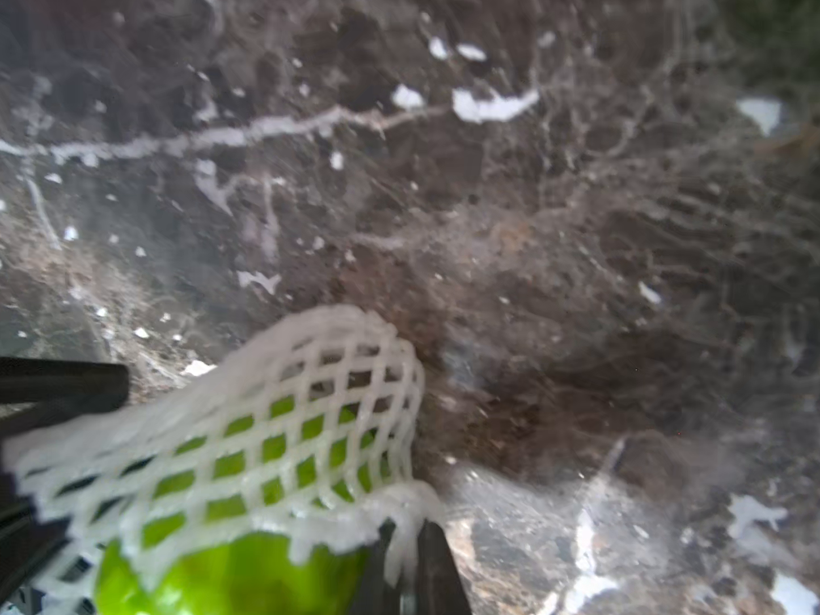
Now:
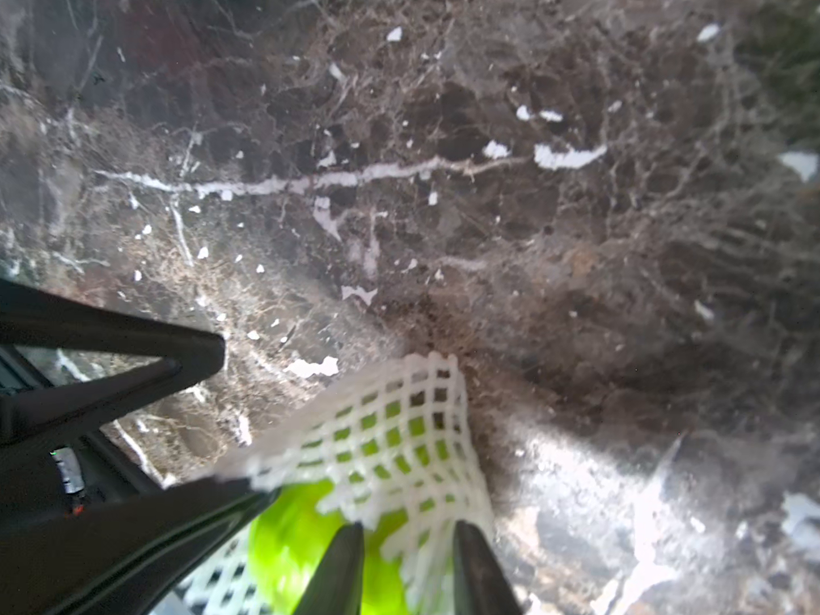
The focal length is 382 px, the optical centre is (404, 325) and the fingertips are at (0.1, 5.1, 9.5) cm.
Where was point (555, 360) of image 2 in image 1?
[486, 355]
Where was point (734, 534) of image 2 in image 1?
[679, 540]
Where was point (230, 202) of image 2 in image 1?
[95, 168]
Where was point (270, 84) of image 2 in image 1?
[127, 11]
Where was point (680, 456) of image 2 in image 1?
[623, 459]
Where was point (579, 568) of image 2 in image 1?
[518, 581]
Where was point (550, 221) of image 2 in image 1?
[475, 188]
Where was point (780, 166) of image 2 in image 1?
[738, 116]
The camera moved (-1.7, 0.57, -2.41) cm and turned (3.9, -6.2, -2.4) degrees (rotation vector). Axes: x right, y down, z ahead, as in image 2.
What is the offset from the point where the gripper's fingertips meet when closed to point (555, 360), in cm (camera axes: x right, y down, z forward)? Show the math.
Match in image 1: (486, 355)
Lens distortion: small
With the camera's turn undone = (486, 355) rotated by (-3.9, 6.2, 2.4) degrees = (529, 387)
Parallax in y = 387 - 360 = 27 px
Pixels from centre = 387 - 325 = 62 px
Depth = (focal length * move down - pixels from centre * move ahead) / parallax = (382 * 0.57 - 62 * (-2.41)) / 27 = (217.74 - (-149.42)) / 27 = 367.16 / 27 = 13.6 cm
Right of the camera = (x - centre x) * depth / focal length = (555 - 404) * 13.6 / 382 = 5.4 cm
Down from the camera = (y - centre y) * depth / focal length = (360 - 325) * 13.6 / 382 = 1.2 cm
From the fingertips = (right, down, depth) - fingertips = (5.4, 1.2, 13.6) - (0.1, 5.1, 9.5) = (5.3, -3.9, 4.1) cm
Is that point where the fingertips would close? no
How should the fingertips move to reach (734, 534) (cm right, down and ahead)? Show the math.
Match in image 1: (679, 540)
Lens distortion: small
With the camera's turn undone = (679, 540) rotated by (-3.9, 6.2, 2.4) degrees = (751, 612)
Parallax in y = 612 - 534 = 78 px
Pixels from centre = 612 - 325 = 287 px
Depth = (focal length * move down - pixels from centre * move ahead) / parallax = (382 * 0.57 - 287 * (-2.41)) / 78 = (217.74 - (-691.67)) / 78 = 909.41 / 78 = 11.7 cm
Right of the camera ≈ 10.2 cm
Down from the camera ≈ 6.0 cm
From the fingertips = (right, down, depth) - fingertips = (10.2, 6.0, 11.7) - (0.1, 5.1, 9.5) = (10.1, 0.9, 2.2) cm
Is that point where the fingertips would close? no
